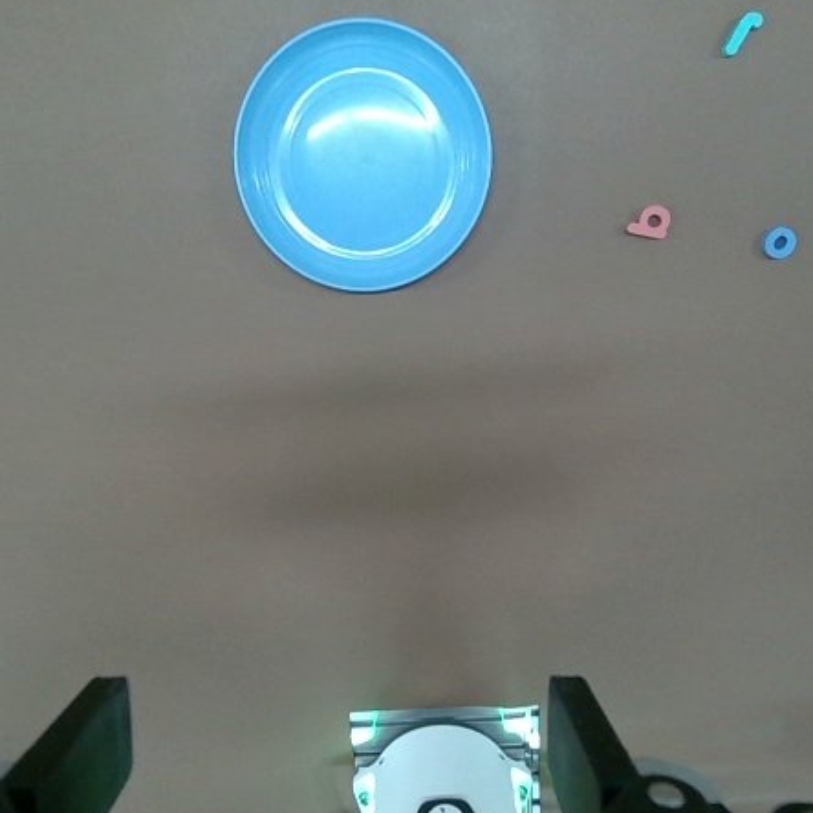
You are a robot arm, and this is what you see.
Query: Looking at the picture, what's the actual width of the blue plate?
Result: About 19.7cm.
